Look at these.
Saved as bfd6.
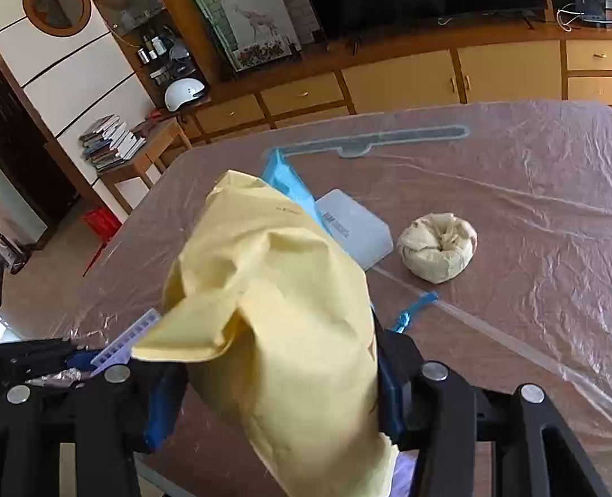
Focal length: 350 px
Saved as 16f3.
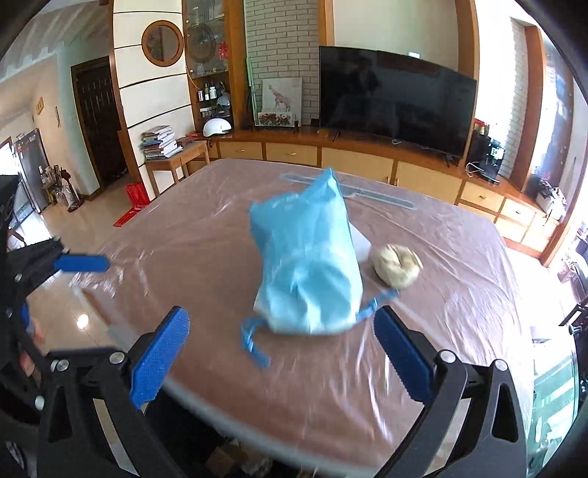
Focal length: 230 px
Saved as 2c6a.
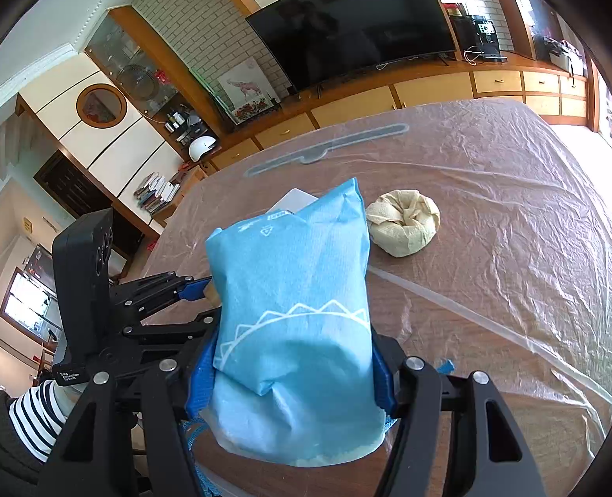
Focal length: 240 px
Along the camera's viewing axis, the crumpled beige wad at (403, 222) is 16 cm out.
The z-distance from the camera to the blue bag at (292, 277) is 9 cm.
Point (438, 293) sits 14 cm from the camera.
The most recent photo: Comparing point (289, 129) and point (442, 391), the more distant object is point (289, 129).
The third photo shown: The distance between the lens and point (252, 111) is 168 cm.
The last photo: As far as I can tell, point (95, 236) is 10 cm from the camera.
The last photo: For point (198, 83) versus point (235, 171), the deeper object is point (198, 83).
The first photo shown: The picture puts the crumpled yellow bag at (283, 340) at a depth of 8 cm.
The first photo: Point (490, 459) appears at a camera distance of 15 cm.
